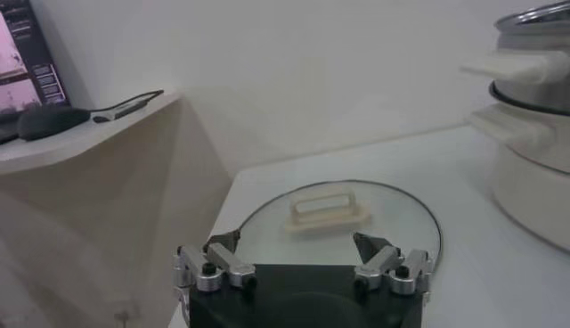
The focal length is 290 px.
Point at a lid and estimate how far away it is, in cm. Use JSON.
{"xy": [401, 221], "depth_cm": 39.7}
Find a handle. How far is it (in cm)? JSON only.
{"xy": [531, 68], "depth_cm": 23.7}
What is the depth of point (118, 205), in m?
0.744
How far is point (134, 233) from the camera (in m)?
0.775
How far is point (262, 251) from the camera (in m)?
0.408
